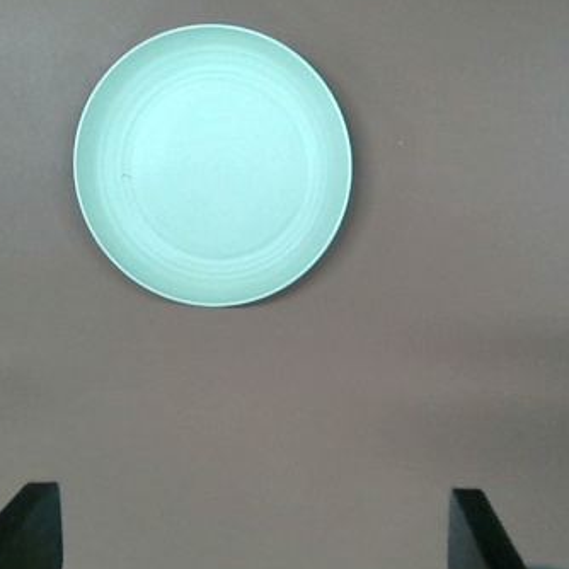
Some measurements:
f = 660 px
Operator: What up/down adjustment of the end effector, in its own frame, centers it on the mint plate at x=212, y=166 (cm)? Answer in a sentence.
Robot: The tool-frame vertical offset from the gripper line to the mint plate comes out to 9.2 cm up.
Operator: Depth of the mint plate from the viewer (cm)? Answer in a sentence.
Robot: Seen from the camera, the mint plate lies at a depth of 54.8 cm.
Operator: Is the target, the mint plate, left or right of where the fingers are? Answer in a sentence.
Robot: Measured against the claw, the mint plate lies left.
